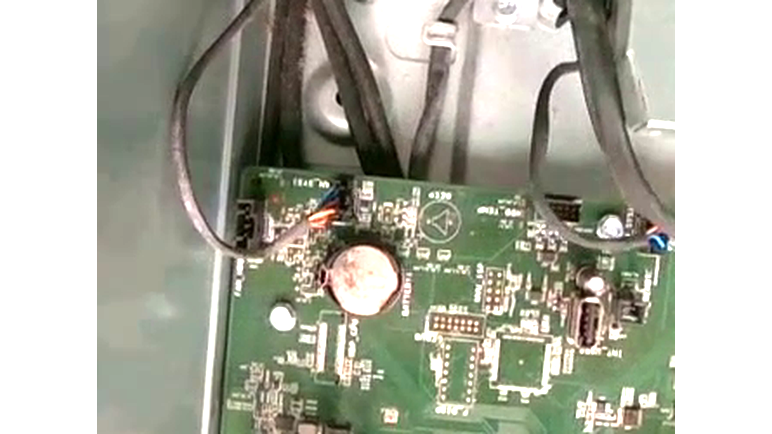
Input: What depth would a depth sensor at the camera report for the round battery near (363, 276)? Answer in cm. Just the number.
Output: 20.1
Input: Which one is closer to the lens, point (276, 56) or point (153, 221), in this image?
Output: point (153, 221)
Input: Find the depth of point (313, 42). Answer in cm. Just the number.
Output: 22.5
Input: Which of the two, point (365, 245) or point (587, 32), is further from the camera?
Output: point (365, 245)
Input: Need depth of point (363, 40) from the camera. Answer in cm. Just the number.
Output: 22.7
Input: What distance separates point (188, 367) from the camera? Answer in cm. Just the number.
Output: 19.3
